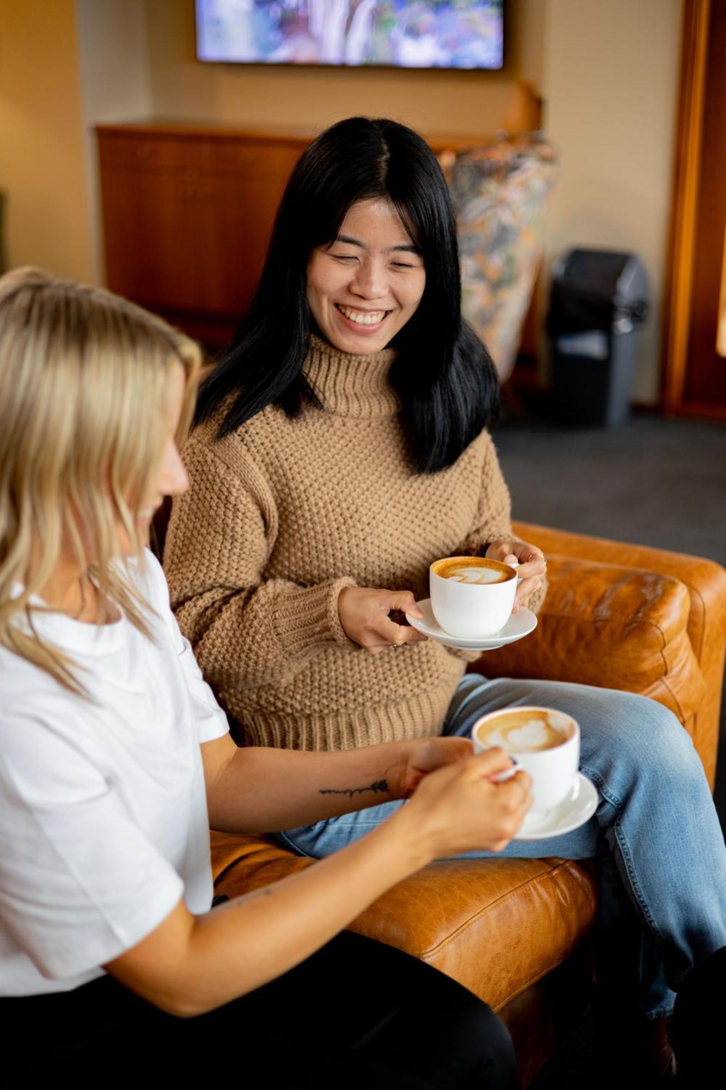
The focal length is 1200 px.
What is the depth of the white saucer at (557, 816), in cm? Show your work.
Edge pixels: (518, 839), (592, 782)
Actual size: about 8.5 cm
Size in pixels = sqrt((592 - 518)^2 + (839 - 782)^2) = 93 px
Distance from the camera = focal length * actual size / size in pixels = 1200 * 8.5 / 93 = 109.7 cm
